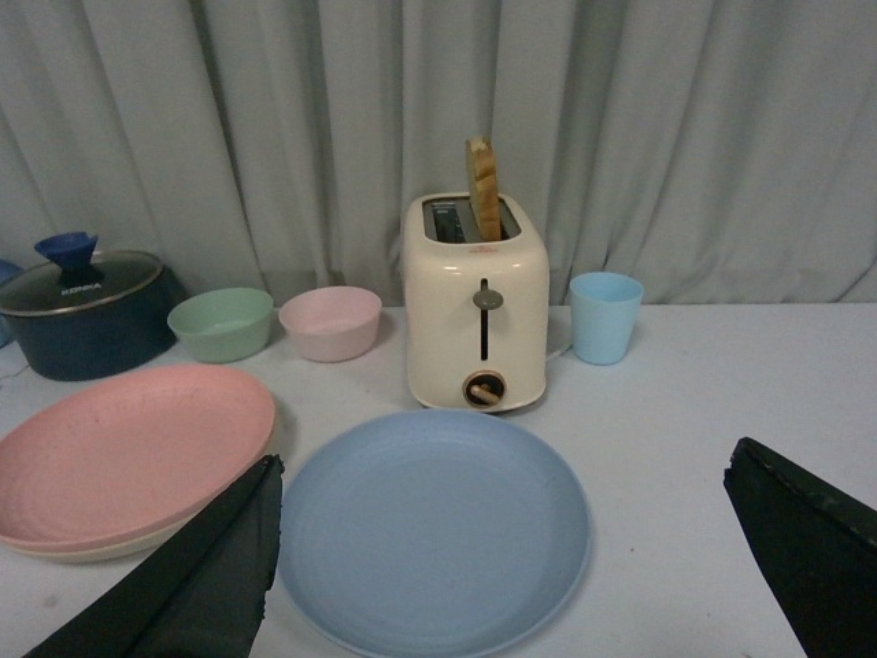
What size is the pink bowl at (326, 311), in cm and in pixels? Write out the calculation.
Physical size ≈ 11.3 cm
Opposite edges: (282, 324), (378, 324)
Size in the image = 378 − 282 = 96 px
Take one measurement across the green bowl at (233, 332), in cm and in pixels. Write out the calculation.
Physical size ≈ 11.4 cm
Opposite edges: (169, 325), (270, 325)
Size in the image = 270 − 169 = 101 px
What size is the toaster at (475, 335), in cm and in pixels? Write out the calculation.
Physical size ≈ 18.5 cm
Opposite edges: (475, 220), (475, 409)
Size in the image = 409 − 220 = 189 px
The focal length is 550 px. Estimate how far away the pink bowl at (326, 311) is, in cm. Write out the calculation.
Distance from the camera = focal length × physical size ÷ size in the image = 550 × 11.3 ÷ 96 = 64.7 cm
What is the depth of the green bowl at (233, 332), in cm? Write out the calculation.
Distance from the camera = focal length × physical size ÷ size in the image = 550 × 11.4 ÷ 101 = 62.1 cm
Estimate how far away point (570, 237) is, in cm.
67.0
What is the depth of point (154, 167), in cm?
61.5
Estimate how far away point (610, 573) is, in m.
0.378
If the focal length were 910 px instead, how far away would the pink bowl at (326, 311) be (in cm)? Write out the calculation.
Distance from the camera = focal length × physical size ÷ size in the image = 910 × 11.3 ÷ 96 = 107.1 cm
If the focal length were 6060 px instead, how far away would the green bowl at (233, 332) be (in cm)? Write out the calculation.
Distance from the camera = focal length × physical size ÷ size in the image = 6060 × 11.4 ÷ 101 = 684.0 cm
